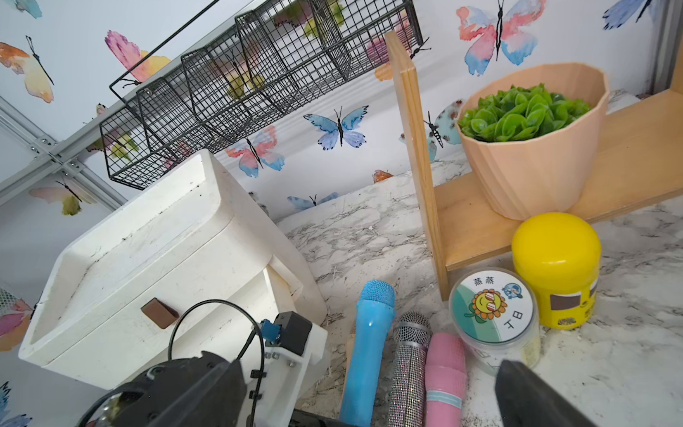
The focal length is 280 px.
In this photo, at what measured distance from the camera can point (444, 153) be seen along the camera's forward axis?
2.070ft

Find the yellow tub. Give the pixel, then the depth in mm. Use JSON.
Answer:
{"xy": [557, 264], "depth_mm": 241}

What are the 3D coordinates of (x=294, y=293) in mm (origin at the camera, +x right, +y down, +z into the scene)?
(-68, 111, 414)

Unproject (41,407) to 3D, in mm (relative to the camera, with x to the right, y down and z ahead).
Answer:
(-594, 362, 587)

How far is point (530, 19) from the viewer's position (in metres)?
0.457

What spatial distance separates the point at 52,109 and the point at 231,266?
62.3 centimetres

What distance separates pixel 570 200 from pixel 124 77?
0.787m

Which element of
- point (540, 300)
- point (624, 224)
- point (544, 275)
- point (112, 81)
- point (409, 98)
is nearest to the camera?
point (409, 98)

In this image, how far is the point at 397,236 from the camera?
529 mm

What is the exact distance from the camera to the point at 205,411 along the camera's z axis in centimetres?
7.9

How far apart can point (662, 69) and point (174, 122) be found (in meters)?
0.922

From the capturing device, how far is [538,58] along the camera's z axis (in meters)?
0.488

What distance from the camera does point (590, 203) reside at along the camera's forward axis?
0.976 ft

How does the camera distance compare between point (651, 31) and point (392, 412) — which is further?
point (651, 31)

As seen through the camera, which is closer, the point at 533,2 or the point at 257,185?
the point at 533,2

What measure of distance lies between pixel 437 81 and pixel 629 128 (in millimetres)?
309

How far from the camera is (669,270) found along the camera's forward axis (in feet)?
0.915

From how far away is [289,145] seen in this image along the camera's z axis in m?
0.680
